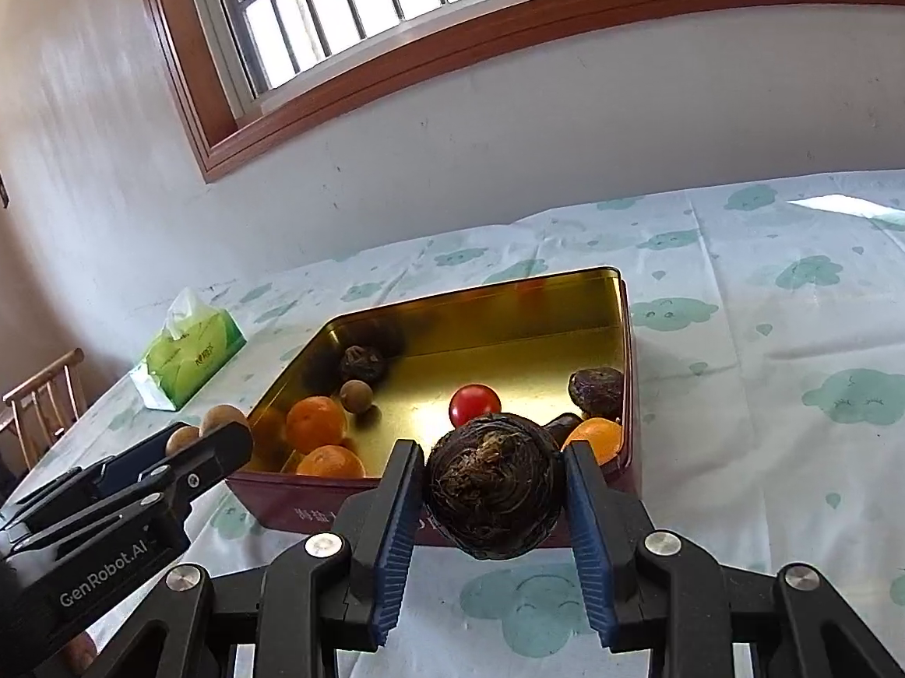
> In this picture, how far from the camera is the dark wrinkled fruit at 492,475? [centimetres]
Maybe 10.5 cm.
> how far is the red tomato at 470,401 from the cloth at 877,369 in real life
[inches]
Just about 9.5 in.
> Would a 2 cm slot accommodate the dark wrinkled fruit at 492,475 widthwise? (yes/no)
no
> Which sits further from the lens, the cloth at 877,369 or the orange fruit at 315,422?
The more distant is the orange fruit.
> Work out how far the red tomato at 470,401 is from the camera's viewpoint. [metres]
Roughly 0.271 m.
